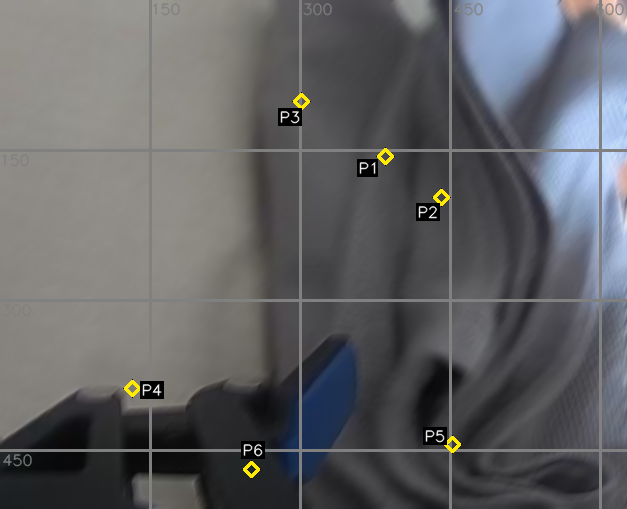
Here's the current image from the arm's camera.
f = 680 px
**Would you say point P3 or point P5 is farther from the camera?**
Point P3.

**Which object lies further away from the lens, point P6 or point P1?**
Point P1.

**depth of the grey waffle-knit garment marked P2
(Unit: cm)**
About 17.9 cm.

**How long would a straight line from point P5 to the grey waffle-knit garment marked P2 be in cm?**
About 6.6 cm.

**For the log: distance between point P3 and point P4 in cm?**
About 10.8 cm.

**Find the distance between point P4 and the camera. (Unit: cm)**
About 19.0 cm.

